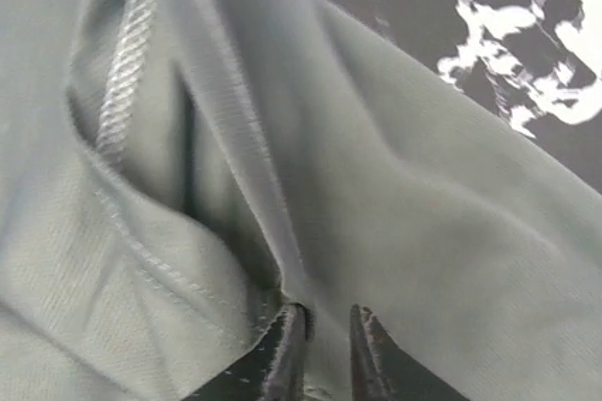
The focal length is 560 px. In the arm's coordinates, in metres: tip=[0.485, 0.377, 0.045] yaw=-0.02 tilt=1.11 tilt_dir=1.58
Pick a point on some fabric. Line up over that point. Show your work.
Fabric: pixel (89, 244)
Going straight down, the gripper lands at: (331, 328)
Error right in the picture ~ -0.074 m
Error up in the picture ~ 0.025 m
Picture right, in the arm's axes = (cos(yaw), sin(yaw)) = (cos(-0.02), sin(-0.02)) = (1.000, -0.020)
Picture up, in the arm's axes = (-sin(yaw), cos(yaw)) = (0.020, 1.000)
Move = error right * picture right + error up * picture up = -0.074 * (1.000, -0.020) + 0.025 * (0.020, 1.000) = (-0.073, 0.026) m
New position = tip + move = (0.485, 0.377) + (-0.073, 0.026) = (0.412, 0.403) m
Length of the move = sqrt((-0.073)**2 + 0.026**2) = 0.077 m
Lined up already (within 0.02 m)? 0.077 >= 0.02, so no
